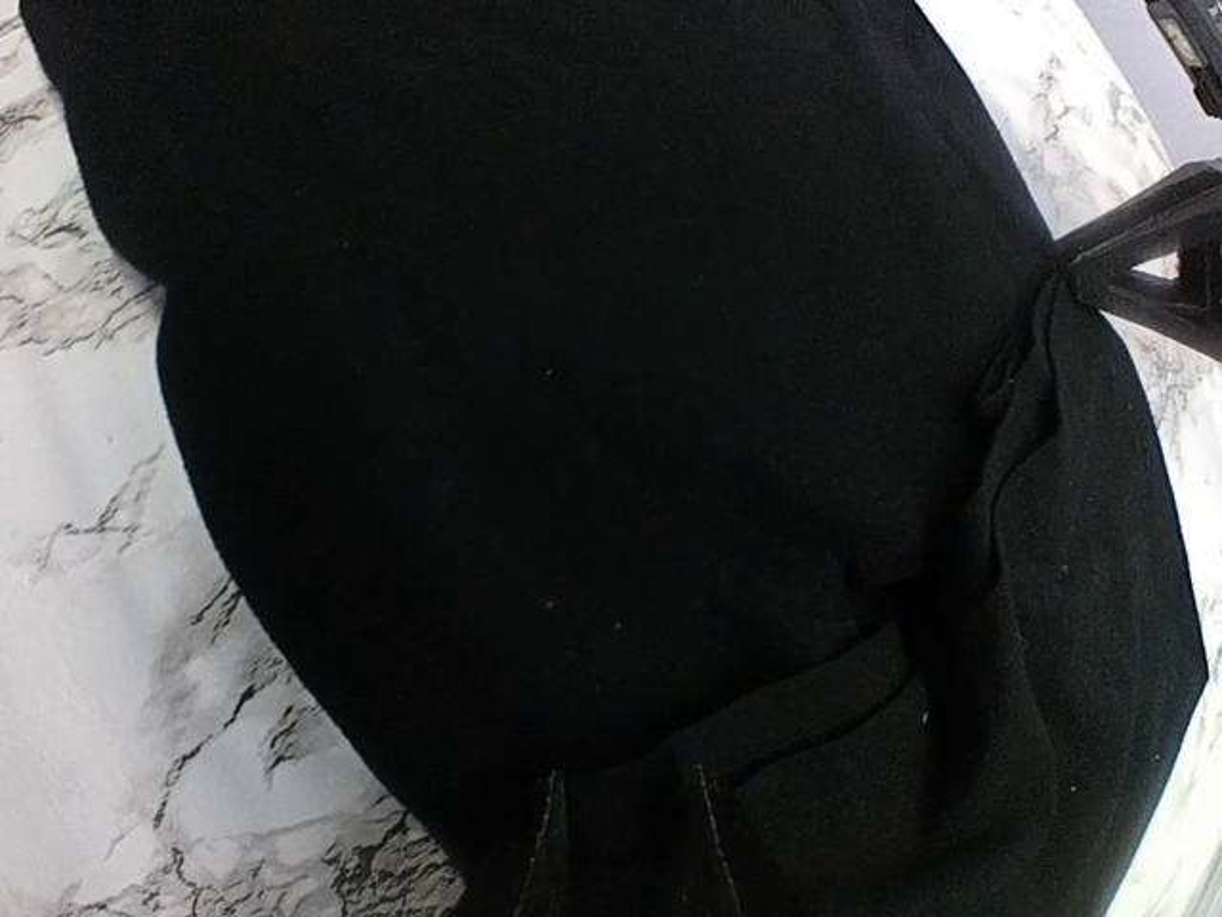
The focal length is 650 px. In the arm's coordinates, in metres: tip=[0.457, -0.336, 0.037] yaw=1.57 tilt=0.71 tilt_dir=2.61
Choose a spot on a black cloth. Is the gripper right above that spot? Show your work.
Black cloth: pixel (673, 457)
Going straight down, the gripper lands at: (598, 783)
Error right in the image: about 0.016 m
Error up in the image: about 0.060 m
Image right, in the arm's axes = (cos(yaw), sin(yaw)) = (cos(1.57), sin(1.57)) = (0.001, 1.000)
Image up, in the arm's axes = (-sin(yaw), cos(yaw)) = (-1.000, 0.001)
Move = error right * image right + error up * image up = 0.016 * (0.001, 1.000) + 0.060 * (-1.000, 0.001) = (-0.060, 0.016) m
New position = tip + move = (0.457, -0.336) + (-0.060, 0.016) = (0.397, -0.320) m
Distance to move = sqrt((-0.060)^2 + 0.016^2) = 0.062 m
Lined up (within 0.02 m)? 0.062 >= 0.02, so no
